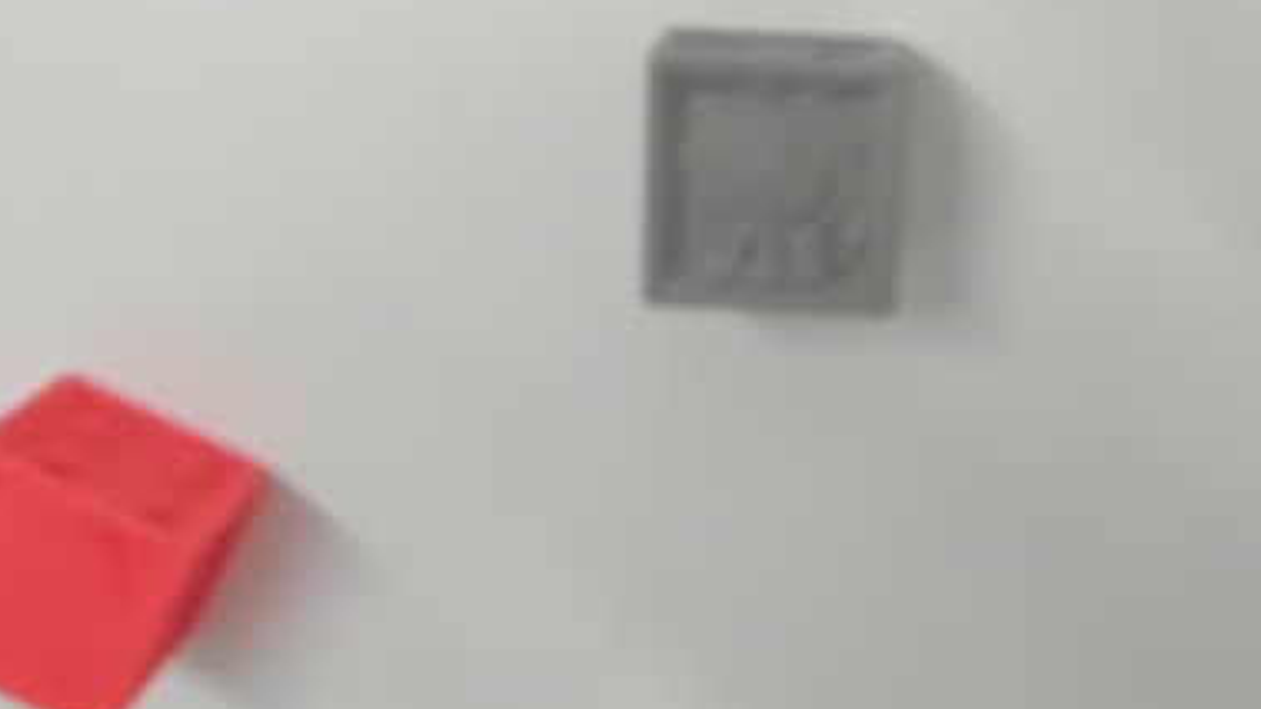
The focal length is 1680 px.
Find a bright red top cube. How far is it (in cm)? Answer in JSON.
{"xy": [88, 524], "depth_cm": 37.4}
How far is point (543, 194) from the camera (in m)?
0.404
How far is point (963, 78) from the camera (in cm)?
39.7
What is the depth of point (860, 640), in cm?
43.7
